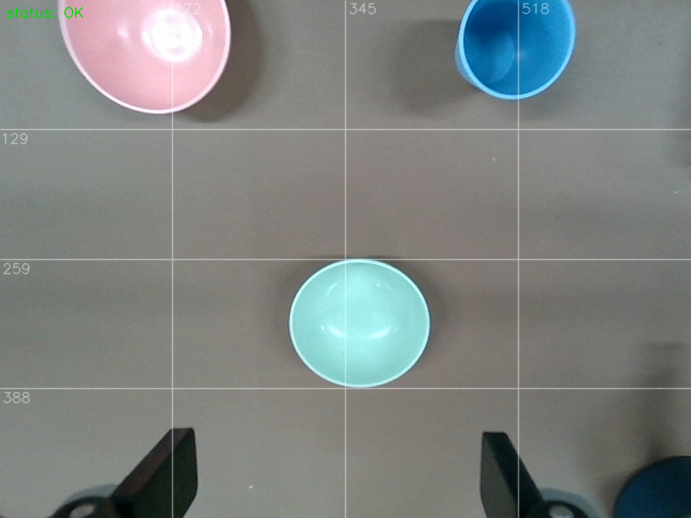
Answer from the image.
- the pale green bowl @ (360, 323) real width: 140 mm
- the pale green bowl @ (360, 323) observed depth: 521 mm
